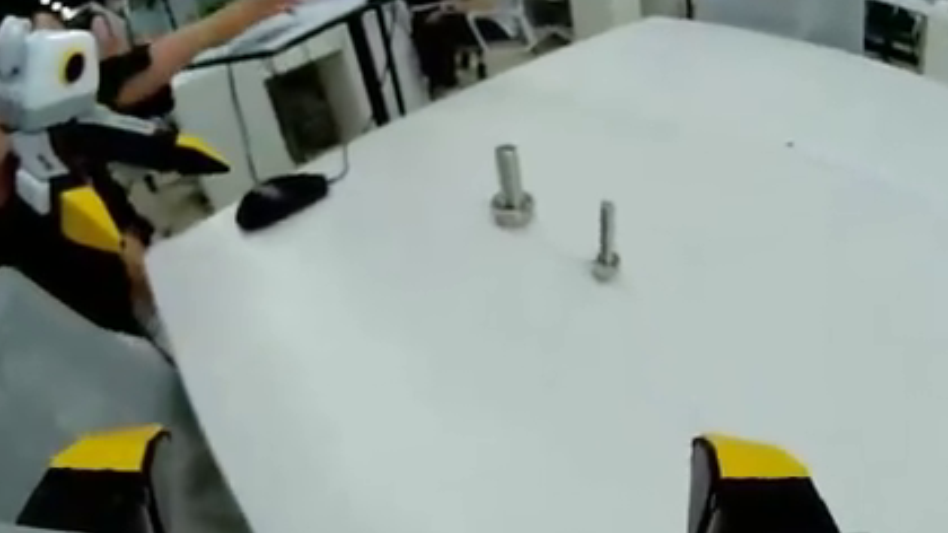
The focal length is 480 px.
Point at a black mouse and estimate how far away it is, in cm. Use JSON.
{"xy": [285, 195], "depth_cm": 49.8}
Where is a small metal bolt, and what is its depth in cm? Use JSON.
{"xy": [511, 202], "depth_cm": 38.6}
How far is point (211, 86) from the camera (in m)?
1.840
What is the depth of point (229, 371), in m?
0.321
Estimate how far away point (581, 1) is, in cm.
307.2
